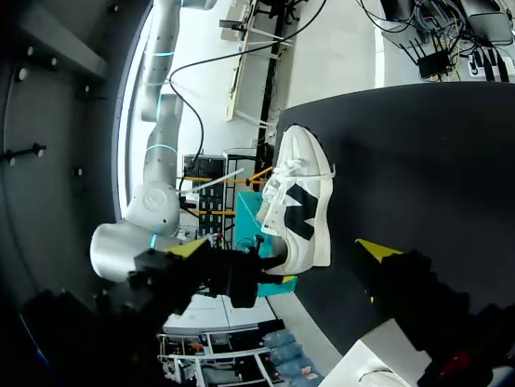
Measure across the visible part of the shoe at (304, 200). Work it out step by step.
Physical span ≈ 12.3 cm
Endpoints: (263, 199), (328, 202)
Apparent span = √((328 − 263)² + (202 − 199)²) = 65 px
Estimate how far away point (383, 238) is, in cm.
34.1
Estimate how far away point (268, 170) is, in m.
2.673
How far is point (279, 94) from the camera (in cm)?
296.6
